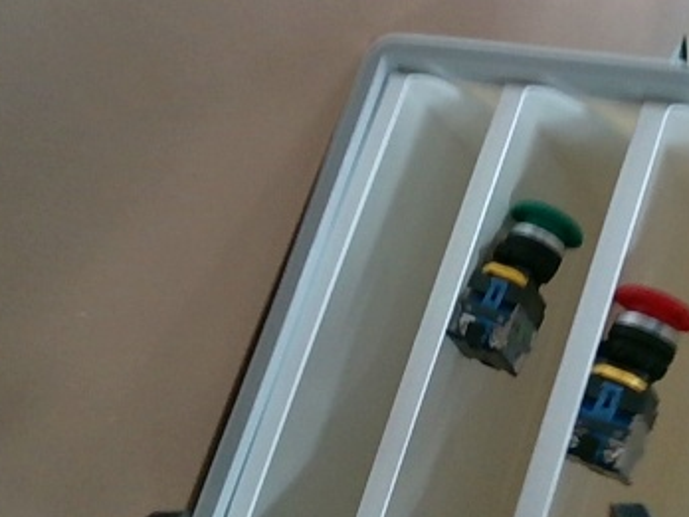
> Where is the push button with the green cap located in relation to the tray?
Inside the tray's middle visible compartment
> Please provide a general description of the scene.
A light-coloured tray with long, parallel compartments rests on a plain brownish surface. Two push-button switches with mushroom-shaped caps lie in separate compartments, while the leftmost compartment appears empty. Small portions of dark objects are visible at the edges of the image.
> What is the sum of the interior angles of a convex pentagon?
The interior angles of a convex pentagon sum to 540 degrees.
> Distance from camera to the spot at [123, 228]: does it exceed 70 centimetres?
no
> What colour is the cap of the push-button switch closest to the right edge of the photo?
The cap of that switch is red.
